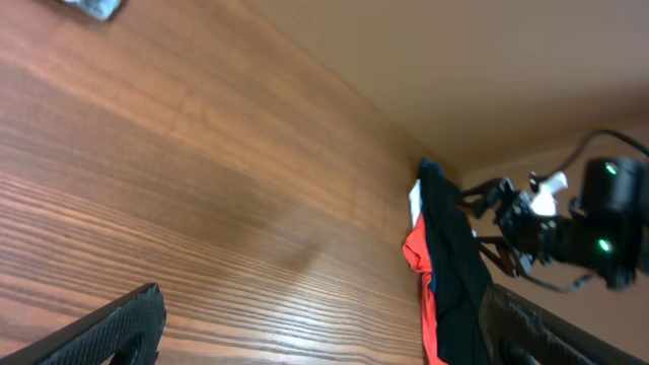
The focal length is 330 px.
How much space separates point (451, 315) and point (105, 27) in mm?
852

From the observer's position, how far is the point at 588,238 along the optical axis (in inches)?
13.80

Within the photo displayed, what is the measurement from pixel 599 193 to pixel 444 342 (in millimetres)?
512

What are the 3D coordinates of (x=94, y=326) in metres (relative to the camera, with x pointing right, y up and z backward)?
(-0.048, -0.030, -0.068)

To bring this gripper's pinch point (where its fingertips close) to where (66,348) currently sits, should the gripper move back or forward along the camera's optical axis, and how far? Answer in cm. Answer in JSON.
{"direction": "back", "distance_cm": 3.5}

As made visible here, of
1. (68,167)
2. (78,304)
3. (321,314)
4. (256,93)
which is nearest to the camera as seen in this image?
(78,304)

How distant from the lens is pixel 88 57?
0.410 meters

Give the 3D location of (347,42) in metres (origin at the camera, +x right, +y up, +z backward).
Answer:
(0.046, 0.307, -0.712)

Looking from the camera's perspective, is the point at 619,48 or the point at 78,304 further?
the point at 619,48

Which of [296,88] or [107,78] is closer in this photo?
[107,78]

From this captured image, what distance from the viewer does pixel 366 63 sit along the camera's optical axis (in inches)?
29.80

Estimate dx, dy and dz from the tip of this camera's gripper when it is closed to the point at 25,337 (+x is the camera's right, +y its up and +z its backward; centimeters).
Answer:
(-26.7, -10.4, -19.7)

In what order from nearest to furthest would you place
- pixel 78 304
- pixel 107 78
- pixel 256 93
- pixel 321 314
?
pixel 78 304 → pixel 107 78 → pixel 321 314 → pixel 256 93

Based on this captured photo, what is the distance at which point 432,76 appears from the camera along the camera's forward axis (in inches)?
30.30

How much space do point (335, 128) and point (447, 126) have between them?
0.381m

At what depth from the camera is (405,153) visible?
0.904m

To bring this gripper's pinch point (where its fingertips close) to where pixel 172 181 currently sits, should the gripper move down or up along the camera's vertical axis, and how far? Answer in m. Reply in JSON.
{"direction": "up", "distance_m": 0.036}

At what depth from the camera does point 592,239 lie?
1.138 ft

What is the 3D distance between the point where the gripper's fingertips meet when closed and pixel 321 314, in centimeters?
46.6

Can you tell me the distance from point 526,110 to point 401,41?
39.3 cm

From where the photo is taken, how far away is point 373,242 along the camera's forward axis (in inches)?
26.72

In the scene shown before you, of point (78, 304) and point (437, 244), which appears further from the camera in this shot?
point (437, 244)

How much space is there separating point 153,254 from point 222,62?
0.340m

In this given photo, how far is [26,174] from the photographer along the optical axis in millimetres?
329

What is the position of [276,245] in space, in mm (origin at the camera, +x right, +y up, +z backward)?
(-77, -97, -510)

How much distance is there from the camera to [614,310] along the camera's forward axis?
72.6 centimetres

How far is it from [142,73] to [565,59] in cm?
80.6
